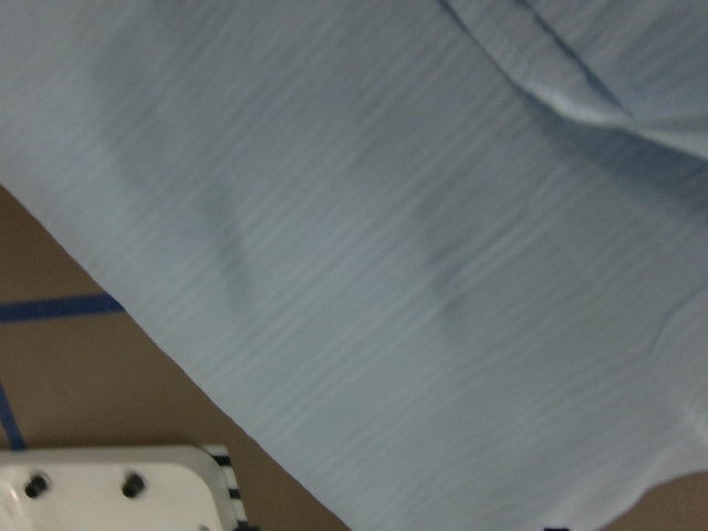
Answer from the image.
Find the distance between pixel column 113, row 364 and the camera. Roughly is fine.
Looks like 26 cm.
Guess how far pixel column 123, row 492 is from the lens. Roughly is fine.
That's 27 cm.
Find the distance between pixel column 44, row 454 and the camera. Roughly is fine.
Pixel column 44, row 454 sits about 28 cm away.
Does pixel column 34, row 402 sit beyond the 10 cm mark from the camera?
yes
What's the distance to pixel column 121, row 336 from the camera position? Roughly is fine.
Around 25 cm.
how far between pixel column 34, row 402 and pixel column 113, row 364
Roughly is fine.
I'd say 6 cm.
What is the distance between the camera and pixel column 165, row 491? Roughly is fine.
I'd estimate 27 cm.
Find the depth of pixel column 49, row 308. Roughly is fine.
I'd estimate 25 cm.
